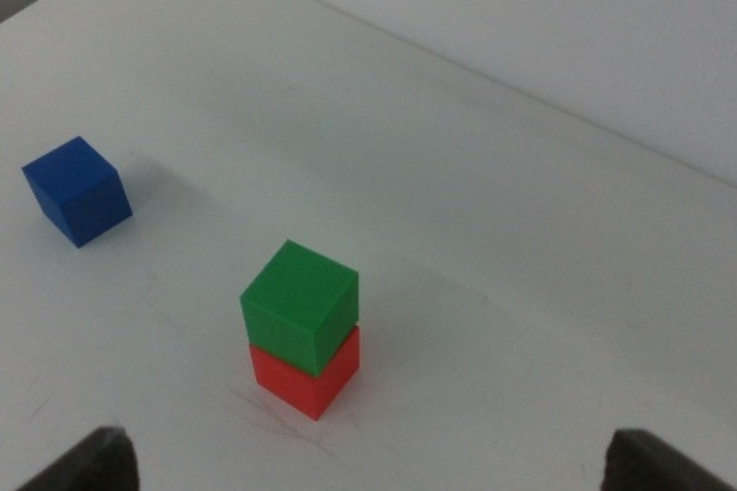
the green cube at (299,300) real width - 6.6 cm
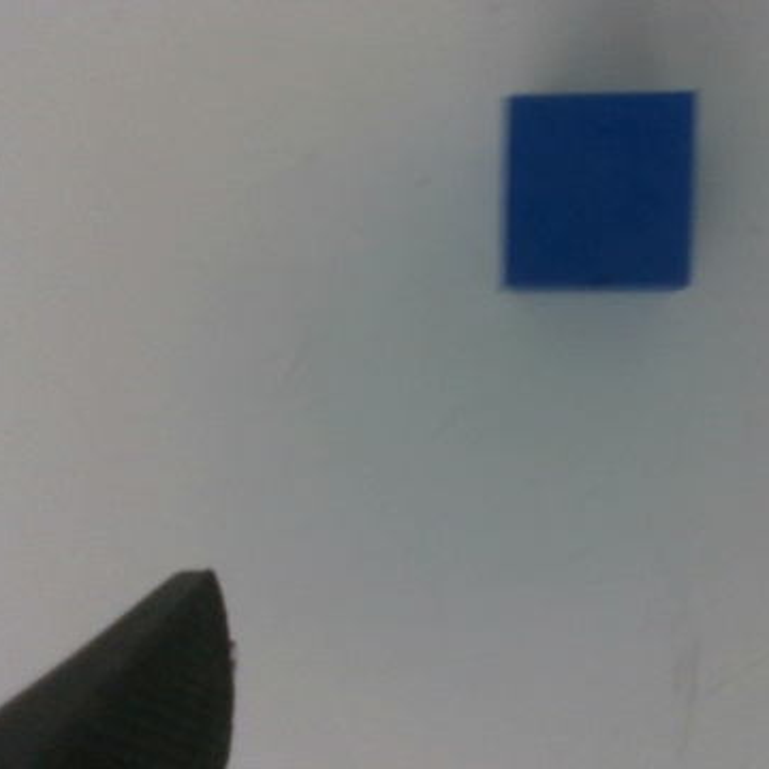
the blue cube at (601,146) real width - 4.7 cm
